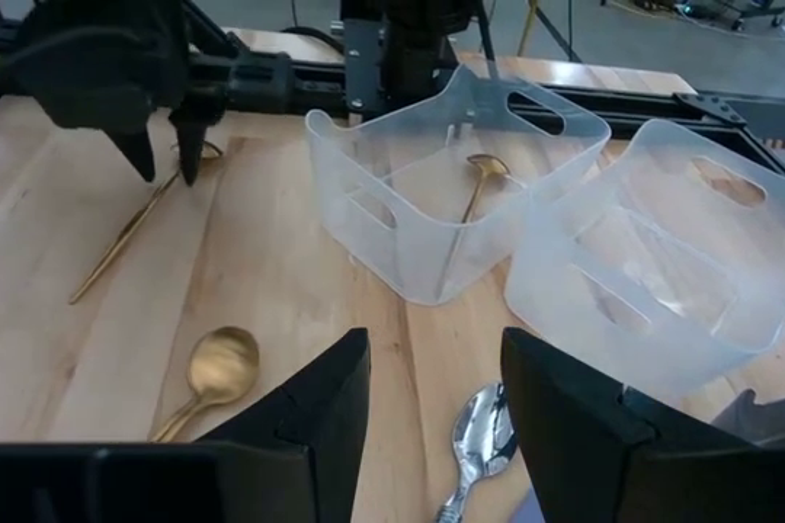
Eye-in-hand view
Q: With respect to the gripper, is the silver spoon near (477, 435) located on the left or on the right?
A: right
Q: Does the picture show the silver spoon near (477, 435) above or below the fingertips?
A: below
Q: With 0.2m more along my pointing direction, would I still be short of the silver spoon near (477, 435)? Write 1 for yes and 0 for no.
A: 0
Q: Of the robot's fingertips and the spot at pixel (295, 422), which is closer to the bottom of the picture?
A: the spot at pixel (295, 422)
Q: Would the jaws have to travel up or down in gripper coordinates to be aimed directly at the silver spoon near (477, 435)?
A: down
